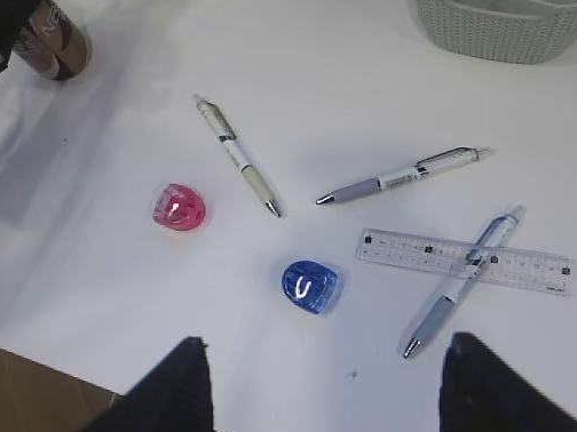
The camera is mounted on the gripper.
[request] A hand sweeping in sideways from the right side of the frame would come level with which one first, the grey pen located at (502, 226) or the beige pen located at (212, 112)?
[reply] the grey pen
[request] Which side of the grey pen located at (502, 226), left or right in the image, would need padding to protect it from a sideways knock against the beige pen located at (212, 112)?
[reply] left
